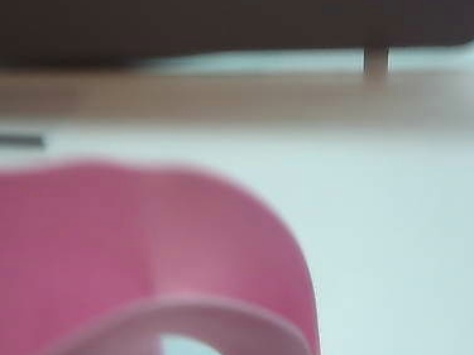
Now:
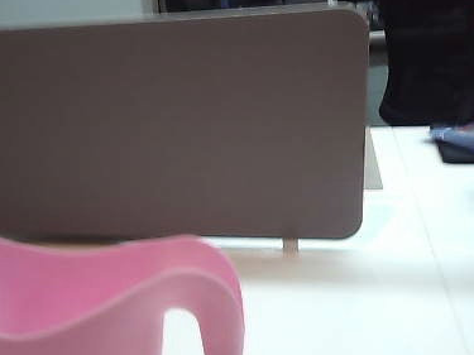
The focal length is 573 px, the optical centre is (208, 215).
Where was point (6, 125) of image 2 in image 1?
out of view
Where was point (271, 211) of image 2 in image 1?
[350, 21]
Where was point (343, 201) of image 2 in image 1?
out of view
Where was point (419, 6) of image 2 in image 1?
out of view
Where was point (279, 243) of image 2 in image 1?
[359, 60]
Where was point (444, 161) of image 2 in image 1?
out of view
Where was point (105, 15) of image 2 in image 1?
out of view
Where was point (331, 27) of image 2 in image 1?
out of view
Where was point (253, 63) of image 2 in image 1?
out of view
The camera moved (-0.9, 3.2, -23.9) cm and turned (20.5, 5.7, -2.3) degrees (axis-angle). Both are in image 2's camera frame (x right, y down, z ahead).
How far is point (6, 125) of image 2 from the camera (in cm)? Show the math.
Same point in image 1: out of view, so can't triangulate
Depth by eye ~ 86.6 cm
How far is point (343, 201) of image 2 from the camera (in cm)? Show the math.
Same point in image 1: out of view, so can't triangulate
Depth by eye ~ 81.1 cm
